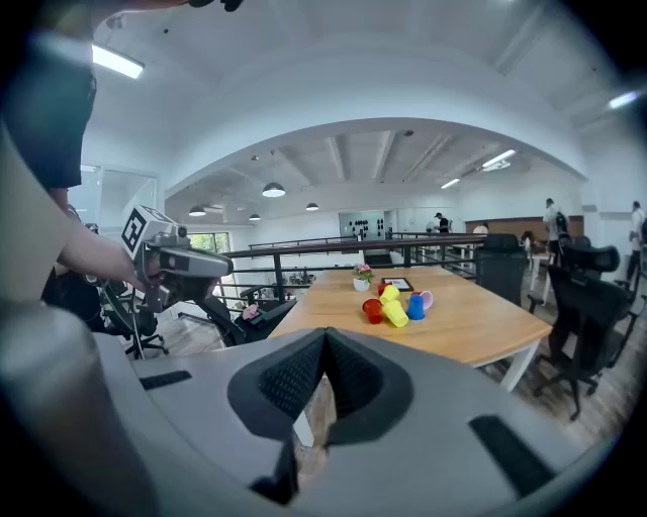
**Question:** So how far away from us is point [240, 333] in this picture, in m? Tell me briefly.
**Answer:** From the viewpoint of this photo, point [240, 333] is 0.812 m away.

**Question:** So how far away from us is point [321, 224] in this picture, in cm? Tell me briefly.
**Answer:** From the lens, point [321, 224] is about 594.5 cm away.

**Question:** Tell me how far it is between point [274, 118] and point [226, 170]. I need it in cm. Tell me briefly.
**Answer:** The direct distance between point [274, 118] and point [226, 170] works out to 310.6 cm.

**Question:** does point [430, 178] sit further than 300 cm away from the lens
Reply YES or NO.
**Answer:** YES

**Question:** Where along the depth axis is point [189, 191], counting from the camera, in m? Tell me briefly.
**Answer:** In camera coordinates, point [189, 191] has a depth of 3.568 m.

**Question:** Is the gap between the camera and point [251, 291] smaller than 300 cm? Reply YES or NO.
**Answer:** YES

